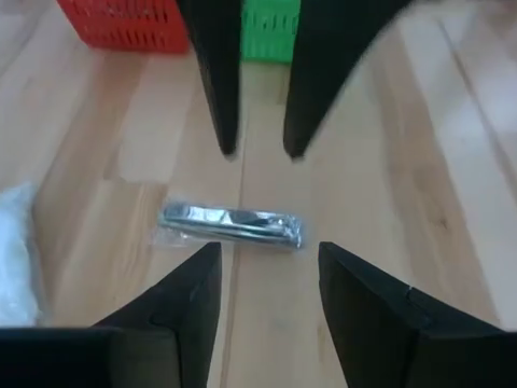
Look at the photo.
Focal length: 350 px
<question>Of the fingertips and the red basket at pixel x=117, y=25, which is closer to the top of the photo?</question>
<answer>The red basket at pixel x=117, y=25 is nearer the top of the photo than the fingertips.</answer>
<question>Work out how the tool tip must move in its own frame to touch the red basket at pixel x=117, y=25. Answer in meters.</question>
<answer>The TCP reaches the red basket at pixel x=117, y=25 after a tool-frame translation of 0.111 meters left, 0.090 meters up and 0.208 meters forward.</answer>
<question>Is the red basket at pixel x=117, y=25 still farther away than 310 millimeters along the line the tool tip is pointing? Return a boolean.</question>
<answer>false</answer>
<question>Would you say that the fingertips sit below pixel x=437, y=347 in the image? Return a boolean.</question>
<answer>False.</answer>
